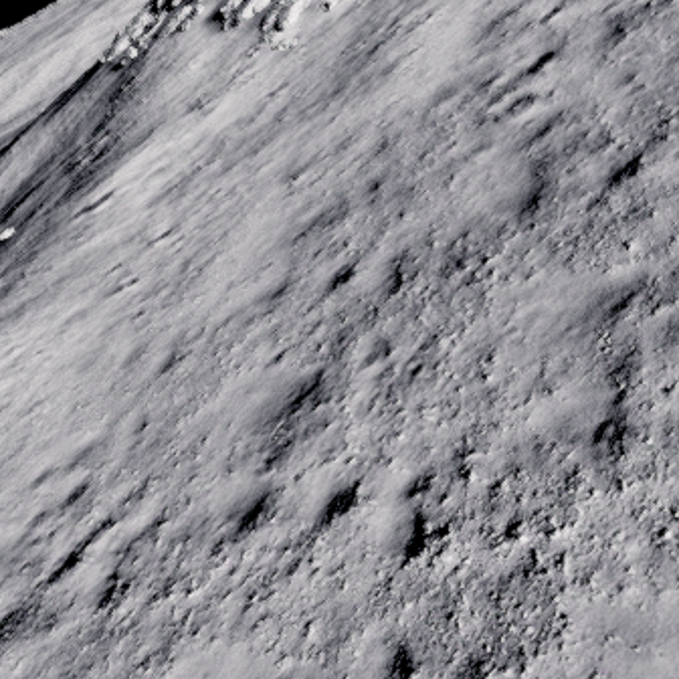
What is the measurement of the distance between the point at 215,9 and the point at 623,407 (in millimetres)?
22027

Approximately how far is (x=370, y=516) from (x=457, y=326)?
9.27 ft

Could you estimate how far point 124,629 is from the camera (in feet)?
24.4

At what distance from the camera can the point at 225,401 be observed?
9.60 m

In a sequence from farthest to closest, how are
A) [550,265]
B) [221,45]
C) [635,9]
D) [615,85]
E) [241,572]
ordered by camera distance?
1. [221,45]
2. [635,9]
3. [615,85]
4. [550,265]
5. [241,572]

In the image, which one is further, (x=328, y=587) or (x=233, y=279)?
(x=233, y=279)

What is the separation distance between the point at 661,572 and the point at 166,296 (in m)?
9.66

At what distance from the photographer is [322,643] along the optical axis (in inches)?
252

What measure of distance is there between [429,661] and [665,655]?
188 centimetres

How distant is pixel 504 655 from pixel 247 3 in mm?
20853

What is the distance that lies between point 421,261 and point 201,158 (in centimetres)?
883

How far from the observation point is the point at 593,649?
216 inches

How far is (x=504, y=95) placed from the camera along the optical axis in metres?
11.9

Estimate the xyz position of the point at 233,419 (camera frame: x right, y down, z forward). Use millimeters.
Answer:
(-1585, 1174, 9245)

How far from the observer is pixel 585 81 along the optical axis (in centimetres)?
1114

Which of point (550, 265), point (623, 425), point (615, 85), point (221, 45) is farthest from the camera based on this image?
point (221, 45)

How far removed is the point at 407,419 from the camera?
794cm

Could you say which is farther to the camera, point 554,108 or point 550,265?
point 554,108

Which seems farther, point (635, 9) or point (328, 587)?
point (635, 9)

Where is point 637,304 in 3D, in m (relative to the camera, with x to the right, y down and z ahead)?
(3.28, -0.37, 7.74)

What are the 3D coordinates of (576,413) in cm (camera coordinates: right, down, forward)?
(243, 79, 709)

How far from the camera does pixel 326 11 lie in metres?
18.6

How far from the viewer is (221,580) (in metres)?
7.40
